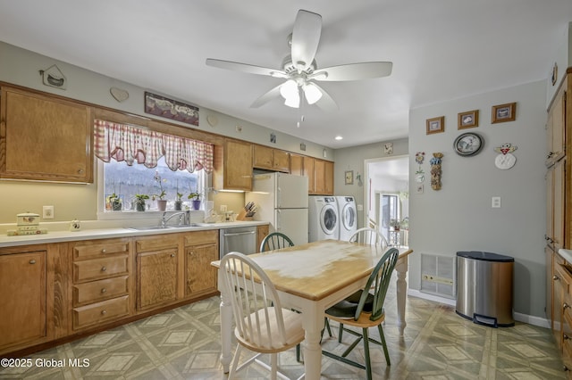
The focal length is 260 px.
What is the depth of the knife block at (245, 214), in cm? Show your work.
Edge pixels: (236, 217), (253, 217)
Actual size ≈ 26.6 cm
Apparent size = 253 - 236 = 17 px
Depth = focal length · actual size / apparent size = 260 · 26.6 / 17 = 406.8 cm
